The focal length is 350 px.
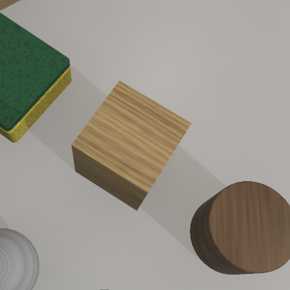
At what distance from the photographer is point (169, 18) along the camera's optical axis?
0.27 metres

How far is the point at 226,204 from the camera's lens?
0.596 feet

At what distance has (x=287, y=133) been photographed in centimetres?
24.4

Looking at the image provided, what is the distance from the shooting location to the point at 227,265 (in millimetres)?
178

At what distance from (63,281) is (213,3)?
8.77 inches

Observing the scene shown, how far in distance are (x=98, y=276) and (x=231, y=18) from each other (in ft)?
0.67

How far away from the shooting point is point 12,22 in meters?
0.22

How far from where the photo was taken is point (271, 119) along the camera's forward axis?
9.70 inches

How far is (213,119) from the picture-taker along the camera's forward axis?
9.46 inches

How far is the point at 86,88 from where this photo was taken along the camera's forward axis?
0.24 metres

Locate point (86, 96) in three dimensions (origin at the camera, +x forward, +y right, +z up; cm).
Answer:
(23.4, -3.9, 3.2)

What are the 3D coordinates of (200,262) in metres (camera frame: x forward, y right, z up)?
(0.205, 0.031, -0.067)
